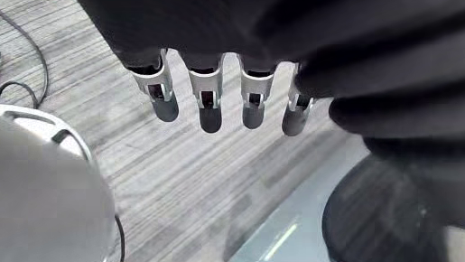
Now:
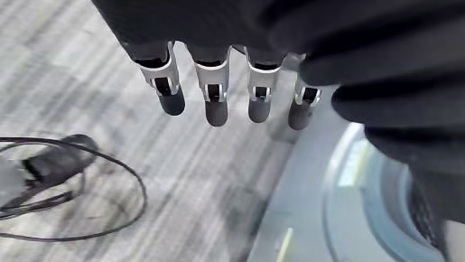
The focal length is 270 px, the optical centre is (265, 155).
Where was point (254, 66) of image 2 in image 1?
on the gripper
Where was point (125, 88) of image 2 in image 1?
hidden
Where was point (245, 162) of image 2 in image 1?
[275, 160]
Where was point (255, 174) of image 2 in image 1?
[279, 174]
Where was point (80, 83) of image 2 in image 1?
hidden
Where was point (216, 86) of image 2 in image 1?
on the gripper
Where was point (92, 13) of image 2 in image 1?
out of view
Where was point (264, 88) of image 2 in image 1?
on the gripper
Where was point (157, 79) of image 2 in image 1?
on the gripper
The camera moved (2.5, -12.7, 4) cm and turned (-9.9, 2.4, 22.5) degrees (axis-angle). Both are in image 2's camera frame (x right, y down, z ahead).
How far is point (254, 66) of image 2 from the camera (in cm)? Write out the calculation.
Same point in image 1: it moves with the camera, so can't triangulate
Estimated depth ≈ 14.7 cm
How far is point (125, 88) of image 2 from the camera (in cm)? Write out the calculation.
Same point in image 1: hidden, so can't triangulate
Estimated depth ≈ 56.2 cm
